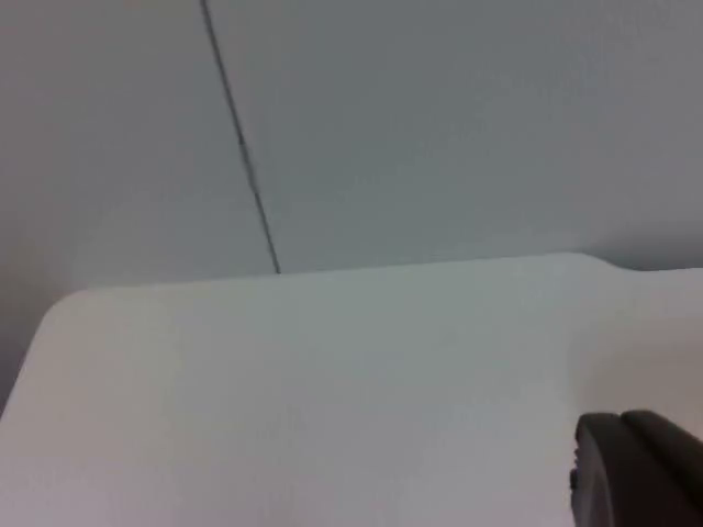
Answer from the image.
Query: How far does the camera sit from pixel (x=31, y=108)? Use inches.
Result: 19.2 inches
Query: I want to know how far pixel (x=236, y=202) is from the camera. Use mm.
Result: 556 millimetres
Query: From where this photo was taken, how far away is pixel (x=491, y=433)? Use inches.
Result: 19.2 inches
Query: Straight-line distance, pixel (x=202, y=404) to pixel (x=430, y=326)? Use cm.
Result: 19.5 centimetres
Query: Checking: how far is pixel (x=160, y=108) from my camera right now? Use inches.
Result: 19.2 inches
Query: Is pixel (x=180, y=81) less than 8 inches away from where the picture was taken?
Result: nope
